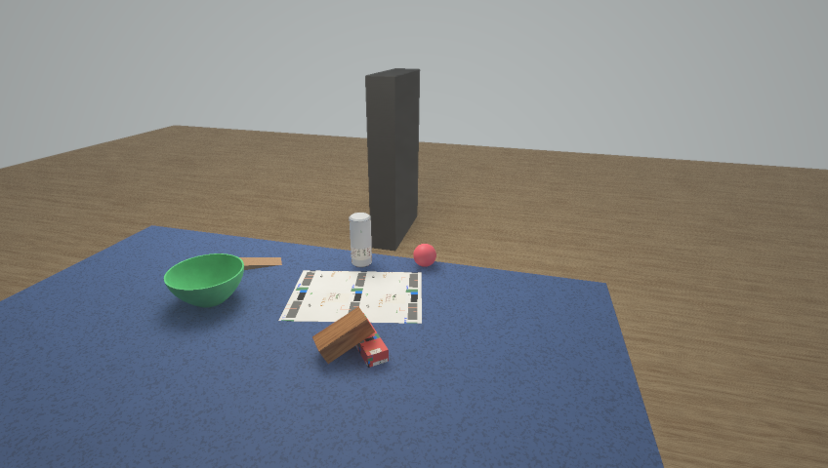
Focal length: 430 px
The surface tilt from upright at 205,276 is 37 degrees.
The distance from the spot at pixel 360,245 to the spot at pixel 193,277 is 15 in.
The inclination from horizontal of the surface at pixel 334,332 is 23 degrees.
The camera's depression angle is 25 degrees.
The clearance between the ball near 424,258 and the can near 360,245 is 4 in.
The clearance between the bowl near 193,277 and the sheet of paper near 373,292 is 4 in.
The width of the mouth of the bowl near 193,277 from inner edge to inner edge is 6 in.
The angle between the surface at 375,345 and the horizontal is 0 degrees.
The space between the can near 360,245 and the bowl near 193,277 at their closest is 10 in.
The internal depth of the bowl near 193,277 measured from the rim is 3 in.
